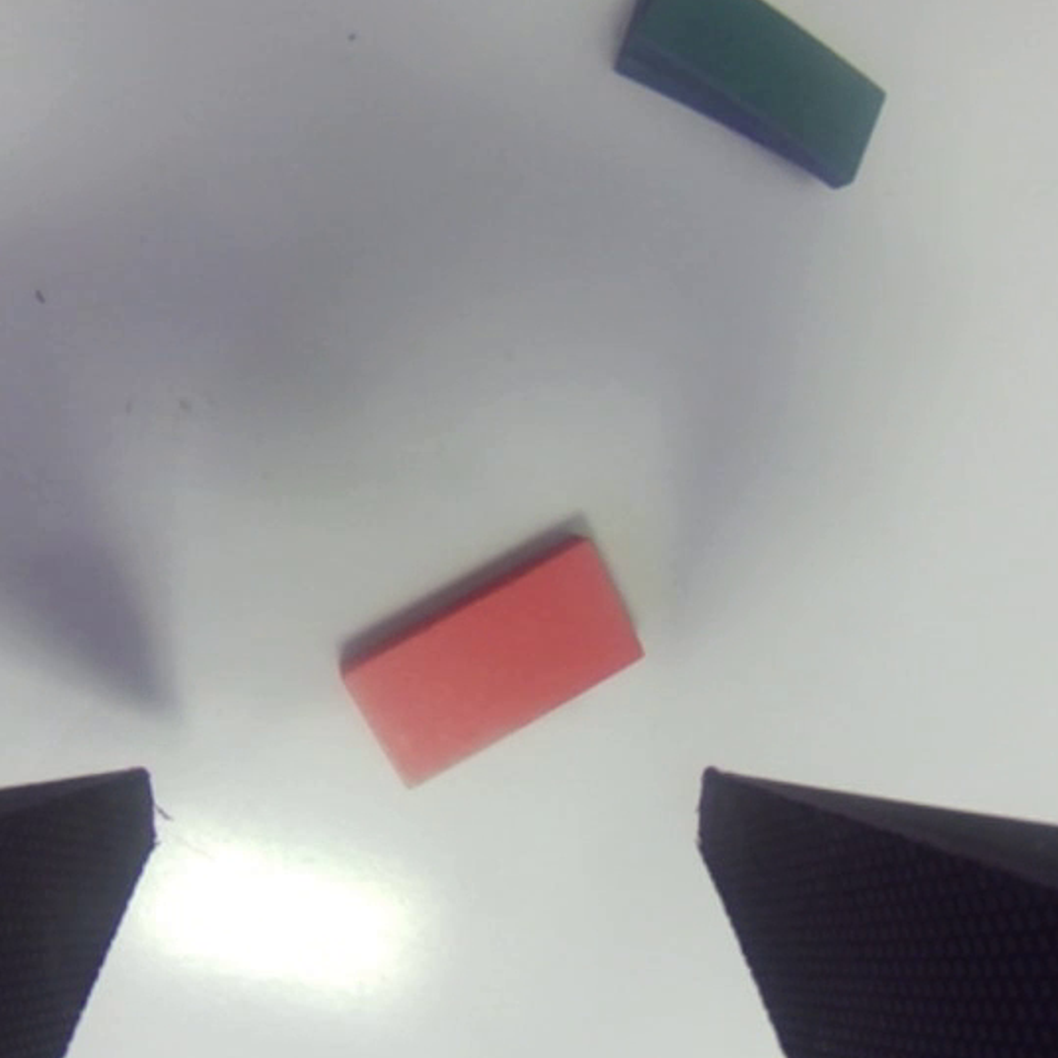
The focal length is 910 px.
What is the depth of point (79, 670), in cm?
12.9
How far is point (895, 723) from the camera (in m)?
0.15
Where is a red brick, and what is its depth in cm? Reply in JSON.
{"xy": [492, 654], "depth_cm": 13.3}
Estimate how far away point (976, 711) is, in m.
0.16
